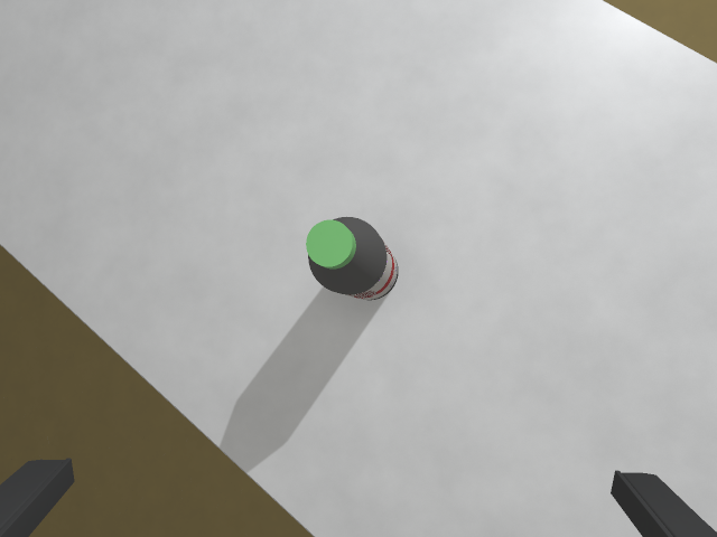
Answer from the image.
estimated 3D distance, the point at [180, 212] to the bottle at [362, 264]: 11.0 inches
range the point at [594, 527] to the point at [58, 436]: 51.3 inches
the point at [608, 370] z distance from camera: 16.8 inches
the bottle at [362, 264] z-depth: 12.7 inches
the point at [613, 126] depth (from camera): 17.6 inches
